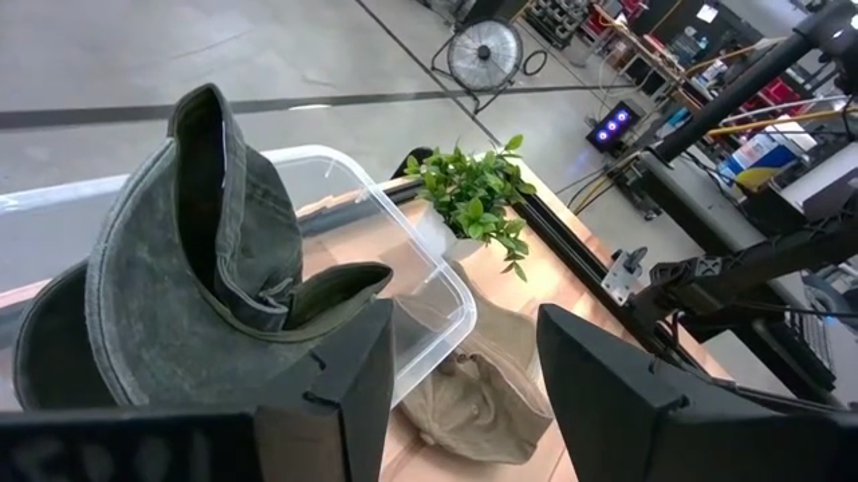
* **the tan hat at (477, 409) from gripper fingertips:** 15.0 in
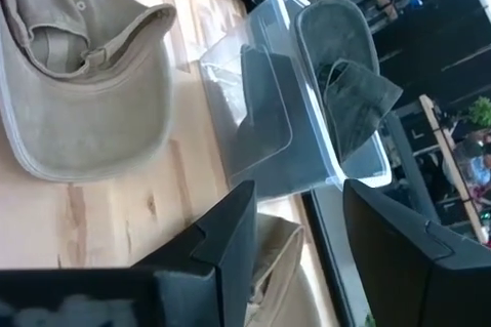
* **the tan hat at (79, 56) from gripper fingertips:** 10.8 in
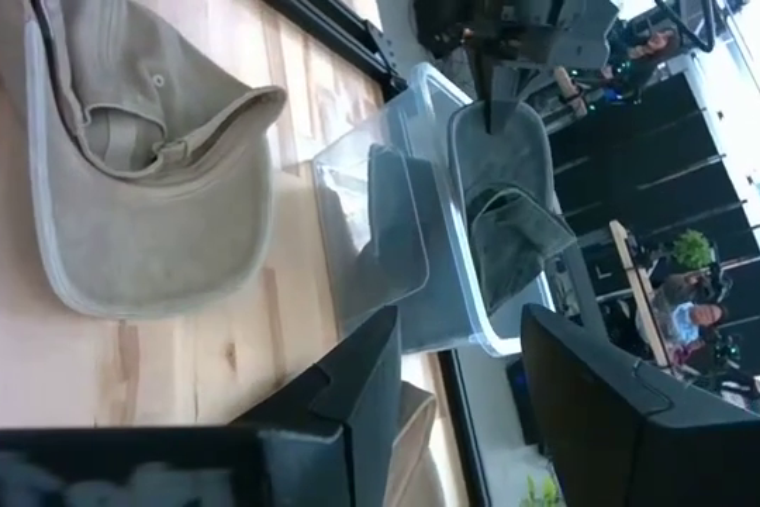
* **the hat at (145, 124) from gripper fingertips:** 11.3 in
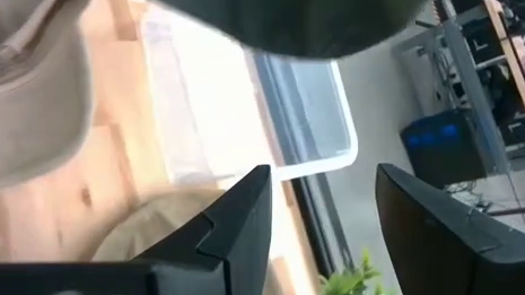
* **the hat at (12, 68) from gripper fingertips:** 13.3 in
